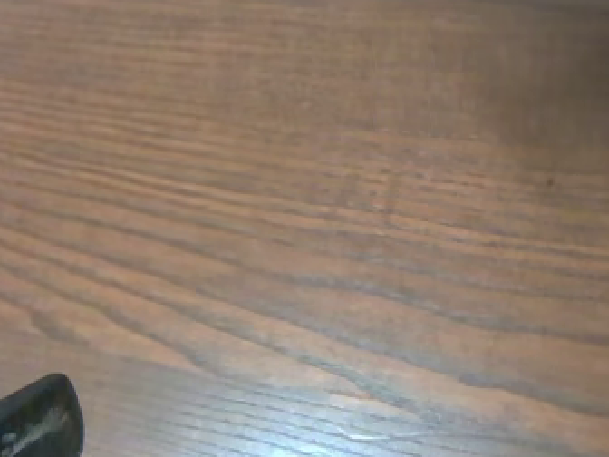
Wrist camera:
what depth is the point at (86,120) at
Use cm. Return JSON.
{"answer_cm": 33}

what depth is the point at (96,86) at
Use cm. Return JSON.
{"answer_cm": 33}

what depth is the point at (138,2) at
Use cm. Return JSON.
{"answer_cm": 33}

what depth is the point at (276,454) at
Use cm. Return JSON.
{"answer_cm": 28}

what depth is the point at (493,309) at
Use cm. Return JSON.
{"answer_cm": 25}

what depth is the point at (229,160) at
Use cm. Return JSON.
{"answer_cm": 30}

